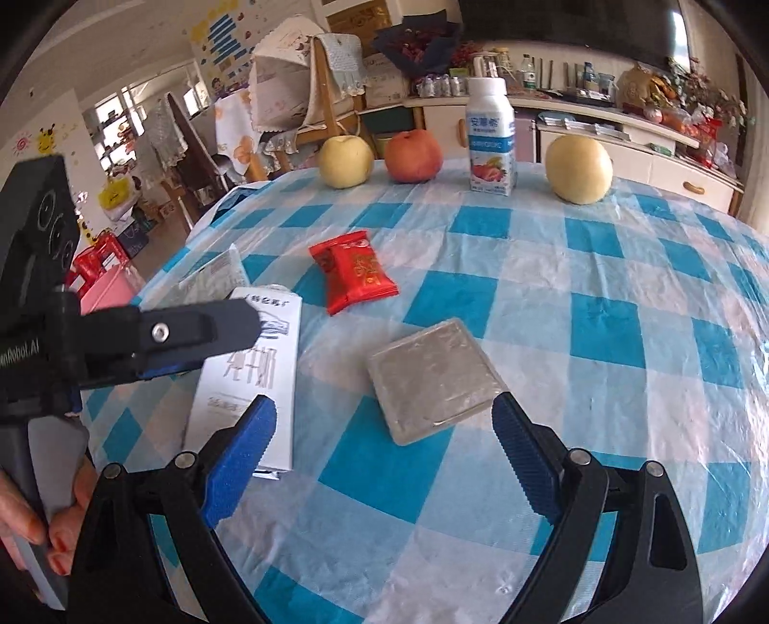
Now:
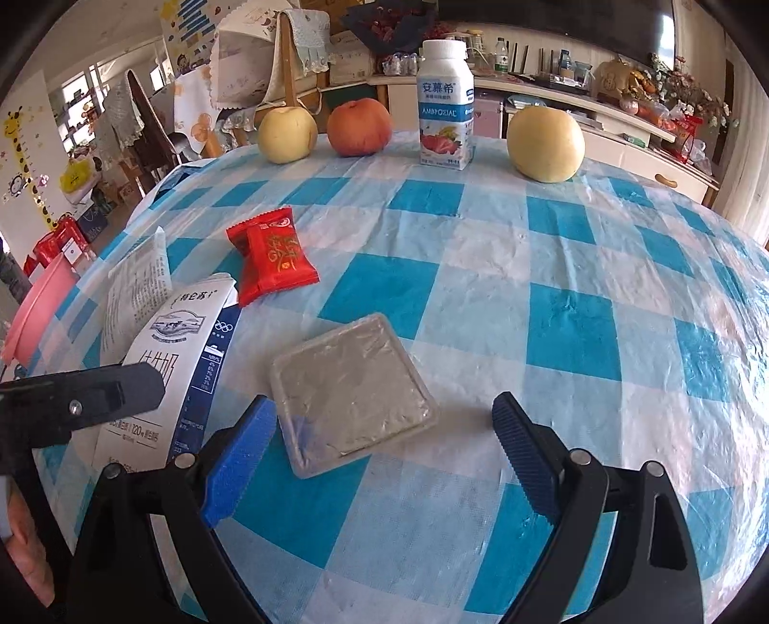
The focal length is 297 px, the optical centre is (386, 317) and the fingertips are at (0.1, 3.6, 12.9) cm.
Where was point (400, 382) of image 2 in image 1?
[477, 369]
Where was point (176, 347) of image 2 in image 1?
[272, 343]
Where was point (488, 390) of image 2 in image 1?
[542, 377]
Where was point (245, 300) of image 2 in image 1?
[334, 309]
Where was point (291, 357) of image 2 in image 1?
[387, 353]
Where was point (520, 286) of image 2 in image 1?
[563, 295]
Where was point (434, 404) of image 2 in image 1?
[504, 385]
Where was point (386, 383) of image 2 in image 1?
[466, 370]
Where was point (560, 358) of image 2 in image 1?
[596, 351]
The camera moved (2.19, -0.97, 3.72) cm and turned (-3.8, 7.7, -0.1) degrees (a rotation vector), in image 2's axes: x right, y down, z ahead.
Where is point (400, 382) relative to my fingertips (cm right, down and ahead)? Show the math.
In image 1: (477, 369)
Lens distortion: too large to triangulate
Estimated depth ≈ 12.2 cm
Right of the camera = (x - centre x) * depth / focal length = (400 - 386) * 12.2 / 297 = 0.6 cm
Down from the camera = (y - centre y) * depth / focal length = (382 - 317) * 12.2 / 297 = 2.7 cm
Offset = (right, down, depth) - fingertips = (0.6, 2.7, 12.2) - (0.1, 3.6, 12.9) = (0.5, -0.9, -0.7) cm
Would the fingertips close on that exact spot? maybe
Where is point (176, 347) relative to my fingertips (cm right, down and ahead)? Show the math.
In image 1: (272, 343)
Lens distortion: too large to triangulate
Estimated depth ≈ 12.5 cm
Right of the camera ≈ -11.0 cm
Down from the camera ≈ 1.6 cm
Offset = (right, down, depth) - fingertips = (-11.0, 1.6, 12.5) - (0.1, 3.6, 12.9) = (-11.1, -2.0, -0.4) cm
Would the fingertips close on that exact spot? no
